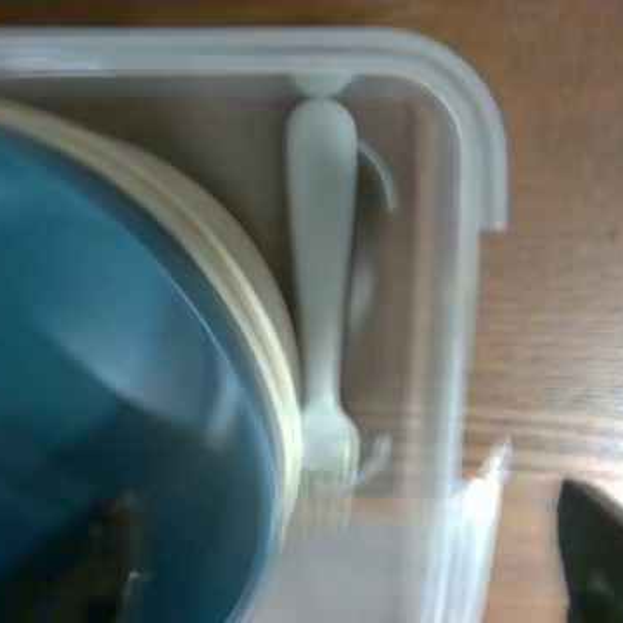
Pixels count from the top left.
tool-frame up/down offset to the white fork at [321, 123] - 2 inches up
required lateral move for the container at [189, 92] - left
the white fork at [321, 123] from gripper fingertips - 5 inches
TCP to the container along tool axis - 5 inches
